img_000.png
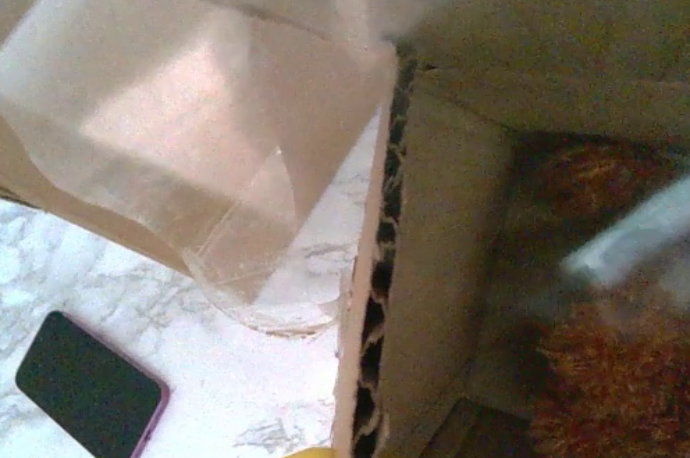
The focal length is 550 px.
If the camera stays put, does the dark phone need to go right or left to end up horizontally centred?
right
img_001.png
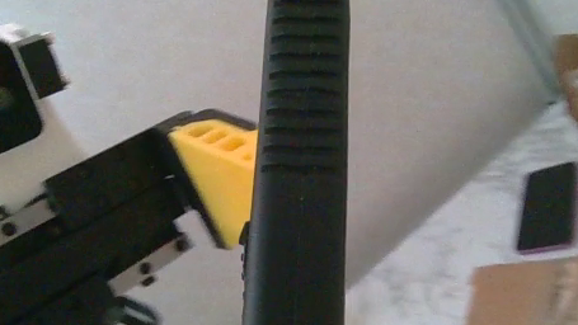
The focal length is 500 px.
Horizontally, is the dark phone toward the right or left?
right
